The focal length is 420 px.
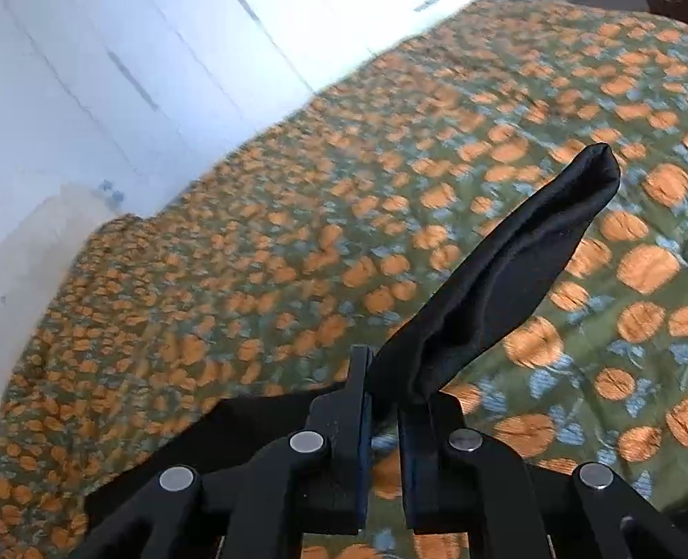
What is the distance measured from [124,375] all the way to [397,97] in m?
0.902

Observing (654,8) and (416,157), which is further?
(654,8)

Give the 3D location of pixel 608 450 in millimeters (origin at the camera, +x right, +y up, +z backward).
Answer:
(163, -112, -213)

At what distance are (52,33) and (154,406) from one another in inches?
95.87

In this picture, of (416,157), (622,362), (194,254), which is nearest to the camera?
(622,362)

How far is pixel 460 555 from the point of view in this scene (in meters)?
0.227

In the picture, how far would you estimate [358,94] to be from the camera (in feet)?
3.832

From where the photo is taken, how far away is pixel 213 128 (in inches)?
87.05

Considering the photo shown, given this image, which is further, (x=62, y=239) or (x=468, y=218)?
(x=62, y=239)

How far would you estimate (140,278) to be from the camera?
1260 millimetres

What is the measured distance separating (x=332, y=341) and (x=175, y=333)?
468mm

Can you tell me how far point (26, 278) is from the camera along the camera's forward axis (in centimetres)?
119.8

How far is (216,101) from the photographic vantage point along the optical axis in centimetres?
211.7

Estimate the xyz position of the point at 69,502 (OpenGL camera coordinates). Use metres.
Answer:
(-0.558, -0.451, -0.624)

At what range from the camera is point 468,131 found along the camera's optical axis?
59.8 cm

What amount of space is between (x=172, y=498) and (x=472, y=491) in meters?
0.055

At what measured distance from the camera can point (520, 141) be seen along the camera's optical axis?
497 mm
